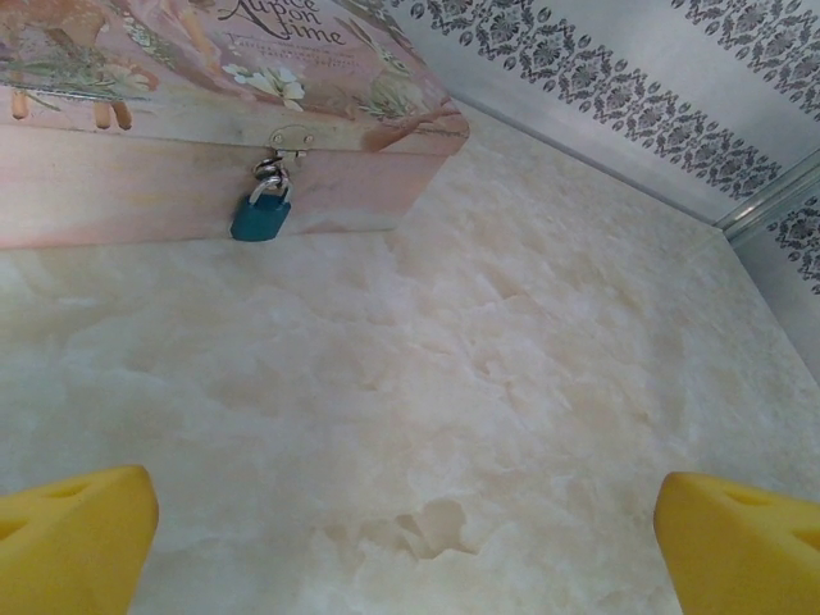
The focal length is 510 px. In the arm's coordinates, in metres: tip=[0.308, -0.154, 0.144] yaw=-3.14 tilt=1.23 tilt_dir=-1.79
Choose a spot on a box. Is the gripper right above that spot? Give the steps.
Box: pixel (154, 167)
Going straight down, the gripper lands at: (211, 609)
Gap right in the image ~ -0.077 m
Gap up in the image ~ 0.144 m
Image right, in the arm's axes = (cos(yaw), sin(yaw)) = (cos(-3.14), sin(-3.14)) = (-1.000, -0.002)
Image up, in the arm's axes = (-sin(yaw), cos(yaw)) = (0.002, -1.000)
Move = gap right * image right + gap up * image up = -0.077 * (-1.000, -0.002) + 0.144 * (0.002, -1.000) = (0.077, -0.144) m
Target = tip + move = (0.308, -0.154) + (0.077, -0.144) = (0.385, -0.298) m
Length of the move = sqrt(0.077**2 + (-0.144)**2) = 0.163 m
Lined up (within 0.02 m)? 0.163 >= 0.02, so no
